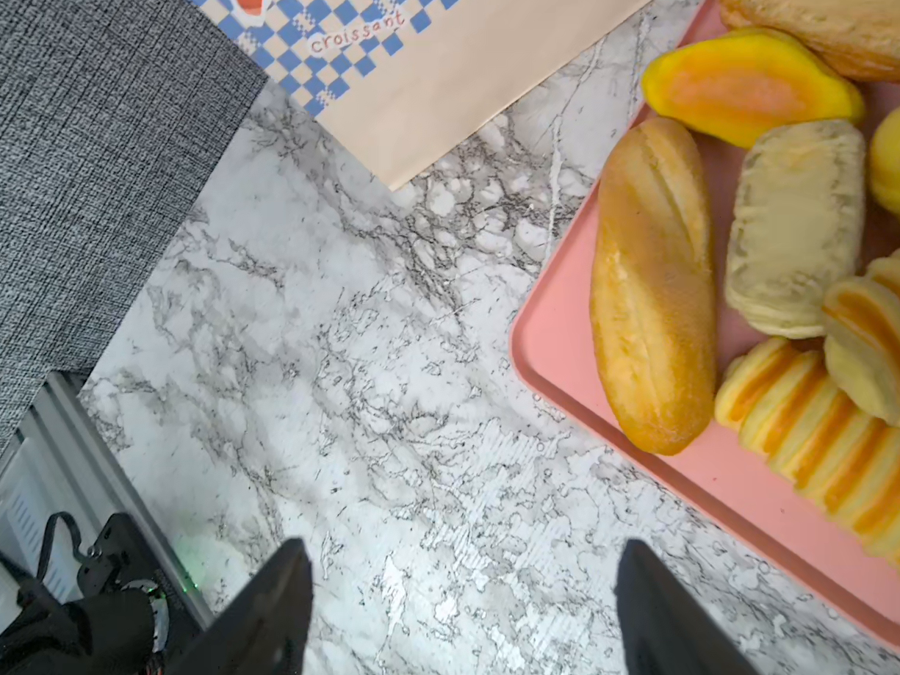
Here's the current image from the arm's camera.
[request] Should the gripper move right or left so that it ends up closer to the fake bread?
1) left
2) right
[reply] 2) right
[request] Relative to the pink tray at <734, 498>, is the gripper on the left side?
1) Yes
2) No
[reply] 1) Yes
